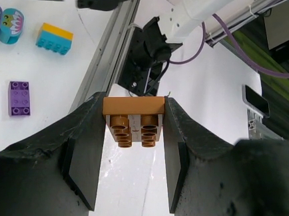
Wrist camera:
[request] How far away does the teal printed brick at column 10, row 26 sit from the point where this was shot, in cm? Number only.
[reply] 47.9
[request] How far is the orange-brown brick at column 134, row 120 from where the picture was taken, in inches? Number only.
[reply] 5.5
